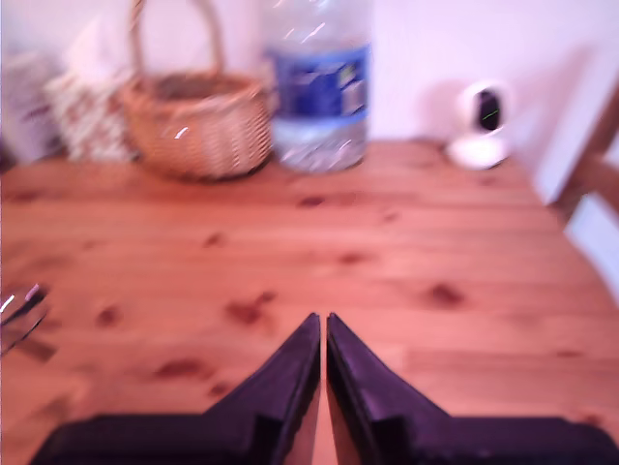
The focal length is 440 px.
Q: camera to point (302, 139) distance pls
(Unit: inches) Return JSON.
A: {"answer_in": 25.6}
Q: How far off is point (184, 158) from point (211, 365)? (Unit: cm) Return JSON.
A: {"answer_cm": 35.2}
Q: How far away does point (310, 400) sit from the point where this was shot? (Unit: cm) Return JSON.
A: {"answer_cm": 10.8}
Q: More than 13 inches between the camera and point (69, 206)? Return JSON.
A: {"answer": true}
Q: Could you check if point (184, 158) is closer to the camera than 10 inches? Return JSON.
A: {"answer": false}
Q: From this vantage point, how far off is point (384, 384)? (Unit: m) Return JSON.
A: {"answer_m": 0.089}
